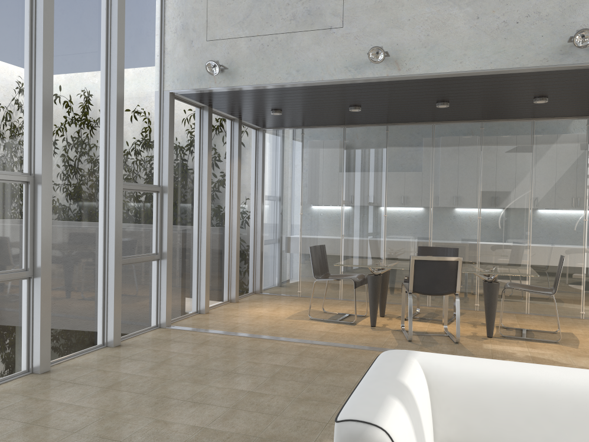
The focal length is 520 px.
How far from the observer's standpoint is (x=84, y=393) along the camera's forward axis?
382cm

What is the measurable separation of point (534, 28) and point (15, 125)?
4471mm

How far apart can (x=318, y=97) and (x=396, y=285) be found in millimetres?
3219

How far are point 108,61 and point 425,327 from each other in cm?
458

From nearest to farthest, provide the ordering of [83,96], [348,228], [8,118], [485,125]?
[8,118], [83,96], [485,125], [348,228]

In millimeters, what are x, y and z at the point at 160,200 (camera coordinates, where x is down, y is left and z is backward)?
(-231, 1523, -5945)

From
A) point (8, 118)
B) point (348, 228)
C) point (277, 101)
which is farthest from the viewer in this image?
point (348, 228)

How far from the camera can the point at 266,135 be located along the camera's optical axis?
8.53 meters

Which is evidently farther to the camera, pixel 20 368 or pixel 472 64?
pixel 472 64

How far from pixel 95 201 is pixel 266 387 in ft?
7.94

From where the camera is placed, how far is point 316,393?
12.9 feet

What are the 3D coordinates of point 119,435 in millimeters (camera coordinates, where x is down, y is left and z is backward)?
(1287, 1048, -3132)

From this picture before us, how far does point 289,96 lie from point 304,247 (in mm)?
2894

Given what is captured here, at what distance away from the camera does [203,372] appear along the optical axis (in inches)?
173

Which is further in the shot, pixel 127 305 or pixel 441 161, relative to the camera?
pixel 441 161

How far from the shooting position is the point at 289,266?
27.5ft

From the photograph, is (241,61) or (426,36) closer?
(426,36)

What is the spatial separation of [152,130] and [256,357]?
9.06 ft

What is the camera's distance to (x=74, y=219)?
4.72 m

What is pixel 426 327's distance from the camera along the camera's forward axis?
629 centimetres

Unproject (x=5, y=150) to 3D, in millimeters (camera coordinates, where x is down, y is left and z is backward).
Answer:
(-538, 2219, -4018)

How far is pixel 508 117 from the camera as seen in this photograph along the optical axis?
282 inches

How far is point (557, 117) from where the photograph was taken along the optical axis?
7.04m
